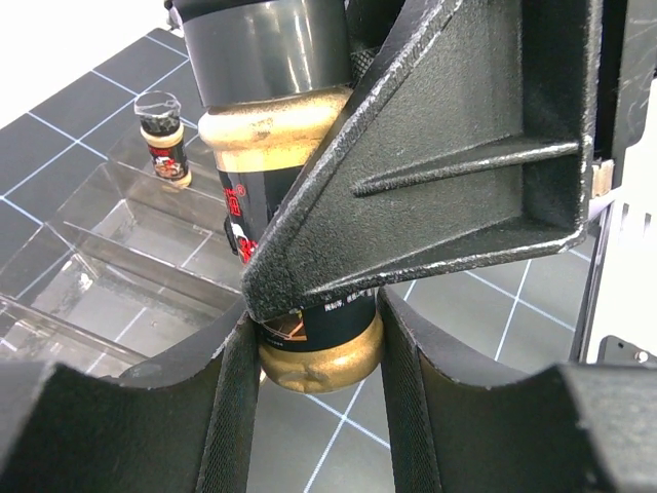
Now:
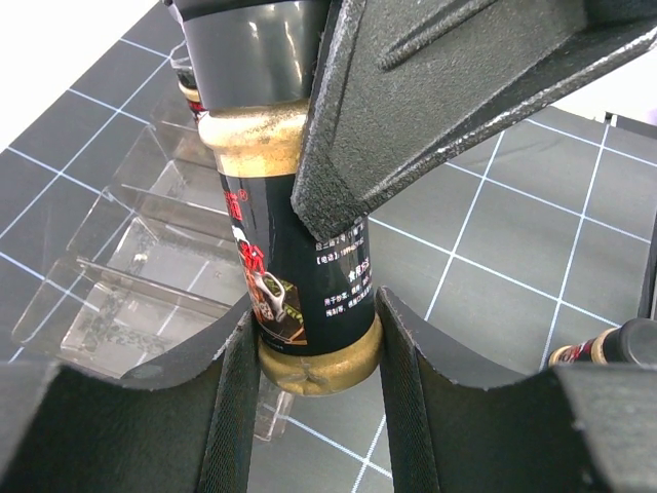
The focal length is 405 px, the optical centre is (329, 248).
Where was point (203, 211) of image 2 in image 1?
[146, 258]
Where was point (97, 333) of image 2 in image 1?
hidden
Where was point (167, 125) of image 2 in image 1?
[123, 166]
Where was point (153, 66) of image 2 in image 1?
[120, 102]
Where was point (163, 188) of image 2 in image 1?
[111, 226]
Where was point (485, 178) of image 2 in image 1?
hidden
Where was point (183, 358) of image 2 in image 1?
on the gripper
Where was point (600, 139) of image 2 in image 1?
hidden
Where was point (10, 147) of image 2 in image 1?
out of view
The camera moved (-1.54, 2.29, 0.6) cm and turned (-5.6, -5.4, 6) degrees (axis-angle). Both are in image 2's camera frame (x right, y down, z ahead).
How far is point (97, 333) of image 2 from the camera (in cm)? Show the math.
Same point in image 1: hidden, so can't triangulate
Depth by eye ≈ 37.5 cm
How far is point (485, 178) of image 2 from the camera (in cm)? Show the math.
Same point in image 1: hidden, so can't triangulate
Depth by eye ≈ 44.5 cm
